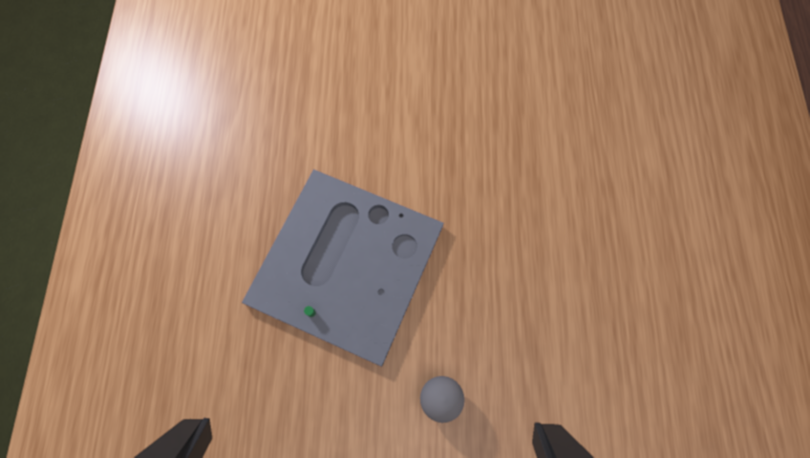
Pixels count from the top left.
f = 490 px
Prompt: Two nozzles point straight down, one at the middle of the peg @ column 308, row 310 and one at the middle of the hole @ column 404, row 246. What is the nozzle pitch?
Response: 11 centimeters

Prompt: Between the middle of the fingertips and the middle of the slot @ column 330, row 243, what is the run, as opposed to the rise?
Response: 16 centimeters

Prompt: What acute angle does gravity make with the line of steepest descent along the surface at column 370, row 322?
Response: 90 deg

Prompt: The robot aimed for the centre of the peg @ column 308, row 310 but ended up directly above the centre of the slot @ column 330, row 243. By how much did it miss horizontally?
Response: 7 centimeters

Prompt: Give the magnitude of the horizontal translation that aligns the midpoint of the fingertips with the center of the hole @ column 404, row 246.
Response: 14 centimeters

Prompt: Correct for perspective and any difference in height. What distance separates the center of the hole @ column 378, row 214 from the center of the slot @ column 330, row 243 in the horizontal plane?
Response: 6 centimeters

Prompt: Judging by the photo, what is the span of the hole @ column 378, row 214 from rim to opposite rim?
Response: 2 centimeters

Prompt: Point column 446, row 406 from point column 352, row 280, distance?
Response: 15 centimeters

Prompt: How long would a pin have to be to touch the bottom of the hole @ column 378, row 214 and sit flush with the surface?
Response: 1 centimeter

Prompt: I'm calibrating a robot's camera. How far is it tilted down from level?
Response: 73 deg

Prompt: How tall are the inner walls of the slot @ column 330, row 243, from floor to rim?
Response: 1 centimeter

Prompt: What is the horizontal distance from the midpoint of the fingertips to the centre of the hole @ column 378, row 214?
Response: 18 centimeters

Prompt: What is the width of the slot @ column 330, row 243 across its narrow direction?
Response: 3 centimeters

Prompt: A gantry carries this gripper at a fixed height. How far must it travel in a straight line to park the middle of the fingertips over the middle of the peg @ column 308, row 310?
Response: 11 centimeters

